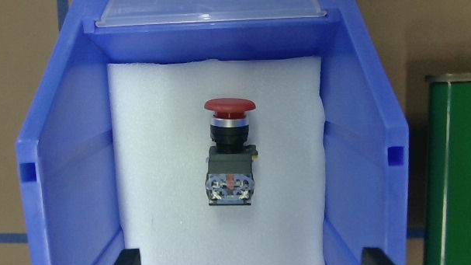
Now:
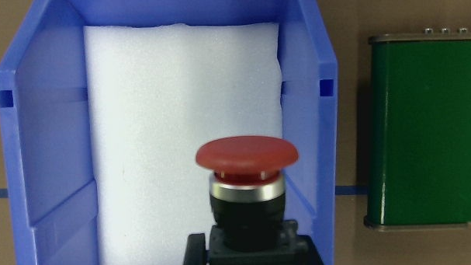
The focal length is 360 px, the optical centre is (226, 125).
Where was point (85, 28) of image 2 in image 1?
[109, 66]
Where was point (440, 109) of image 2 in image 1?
out of view
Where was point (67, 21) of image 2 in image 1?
[89, 64]
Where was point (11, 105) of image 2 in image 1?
[34, 179]
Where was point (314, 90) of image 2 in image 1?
[379, 154]
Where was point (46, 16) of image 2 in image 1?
[68, 65]
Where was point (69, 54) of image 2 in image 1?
[93, 100]
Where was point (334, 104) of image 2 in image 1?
[405, 174]
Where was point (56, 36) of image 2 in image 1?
[79, 84]
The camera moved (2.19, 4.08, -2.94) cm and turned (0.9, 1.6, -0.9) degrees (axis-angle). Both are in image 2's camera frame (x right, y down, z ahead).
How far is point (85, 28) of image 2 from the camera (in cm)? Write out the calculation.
Match in image 1: (109, 66)
Lens distortion: small
With the camera's turn undone = (109, 66) rotated by (-0.9, -1.6, 0.9) degrees = (99, 69)
Disparity in y = 69 − 28 = 41 px
Pixels from centre = 69 − 125 = -56 px
Depth = (focal length × move down − pixels from centre × move ahead) ÷ disparity = (360 × 4.08 − (-56) × (-2.94)) ÷ 41 = (1468.8 − 164.64) ÷ 41 = 1304.16 ÷ 41 = 31.8 cm
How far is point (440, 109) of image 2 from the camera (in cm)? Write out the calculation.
Match in image 1: out of view, so can't triangulate
Depth ≈ 29.1 cm
